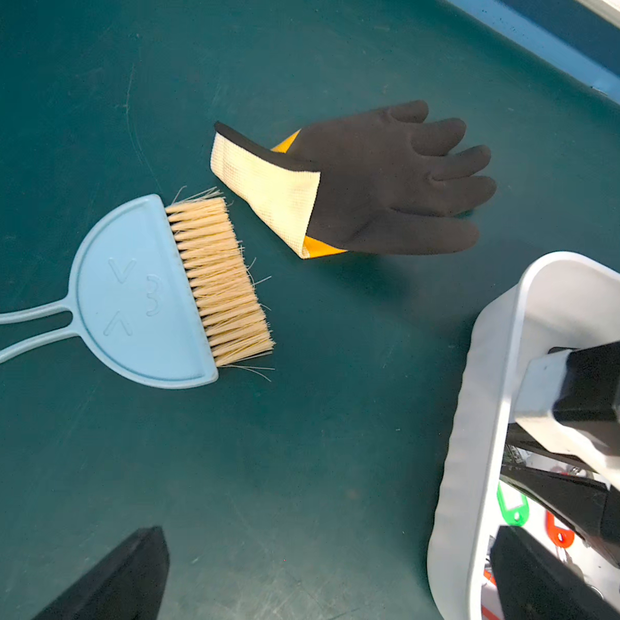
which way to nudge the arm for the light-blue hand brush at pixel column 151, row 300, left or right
left

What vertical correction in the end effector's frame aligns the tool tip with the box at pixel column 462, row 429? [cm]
6 cm down

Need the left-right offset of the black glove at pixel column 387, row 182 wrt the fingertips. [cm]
4 cm to the right

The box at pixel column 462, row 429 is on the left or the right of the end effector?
right

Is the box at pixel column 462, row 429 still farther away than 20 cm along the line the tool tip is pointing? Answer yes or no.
no

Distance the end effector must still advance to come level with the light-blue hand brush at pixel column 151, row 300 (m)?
about 0.13 m

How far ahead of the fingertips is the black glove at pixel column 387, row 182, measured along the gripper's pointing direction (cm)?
about 21 cm

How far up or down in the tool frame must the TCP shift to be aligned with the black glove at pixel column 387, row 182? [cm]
6 cm up

